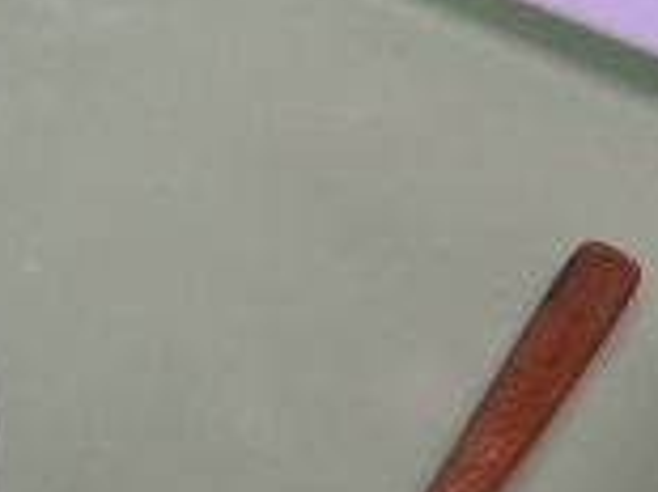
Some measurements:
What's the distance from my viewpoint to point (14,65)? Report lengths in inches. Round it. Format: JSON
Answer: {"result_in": 10}
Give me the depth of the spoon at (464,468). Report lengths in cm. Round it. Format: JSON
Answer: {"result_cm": 17}
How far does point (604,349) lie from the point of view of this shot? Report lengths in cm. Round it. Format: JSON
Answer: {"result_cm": 20}
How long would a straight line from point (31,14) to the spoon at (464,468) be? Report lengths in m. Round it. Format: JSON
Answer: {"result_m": 0.19}
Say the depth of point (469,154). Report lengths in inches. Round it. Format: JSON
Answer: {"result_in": 9}
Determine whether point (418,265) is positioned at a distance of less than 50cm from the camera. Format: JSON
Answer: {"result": true}
